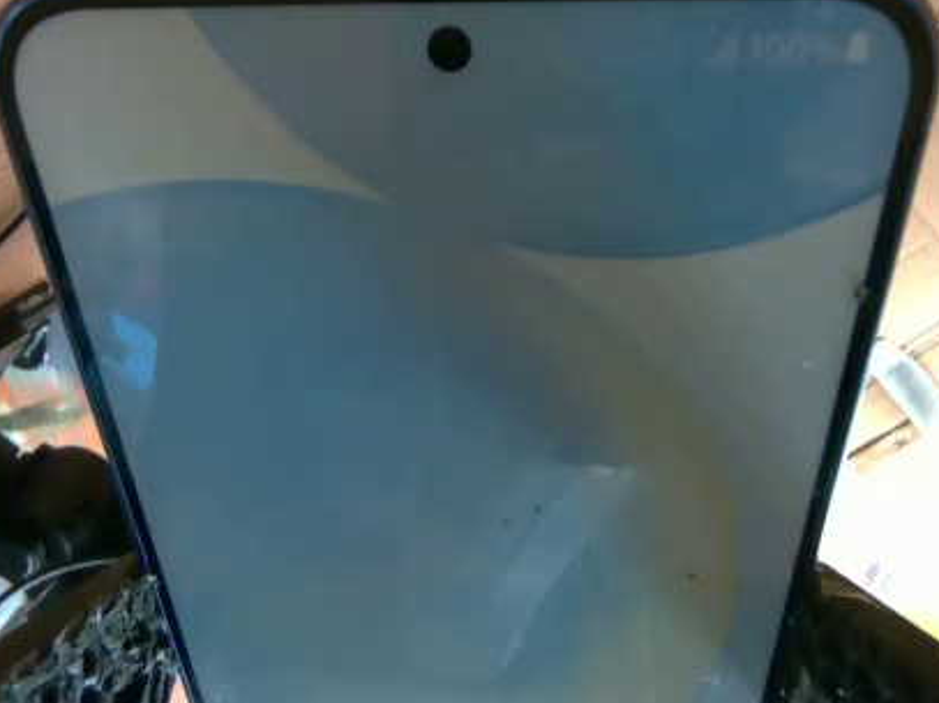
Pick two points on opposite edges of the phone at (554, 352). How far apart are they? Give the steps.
True size ≈ 7.4 cm
Edges: (74, 352), (868, 352)
Size in the image = 868 − 74 = 794 px
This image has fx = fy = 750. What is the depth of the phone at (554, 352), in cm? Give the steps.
Distance = focal length × true size ÷ size in the image = 750 × 7.4 ÷ 794 = 7.0 cm
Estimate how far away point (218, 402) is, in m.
0.073
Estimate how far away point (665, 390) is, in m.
0.071
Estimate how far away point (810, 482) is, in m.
0.075
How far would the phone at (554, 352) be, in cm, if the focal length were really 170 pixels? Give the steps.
Distance = focal length × true size ÷ size in the image = 170 × 7.4 ÷ 794 = 1.6 cm
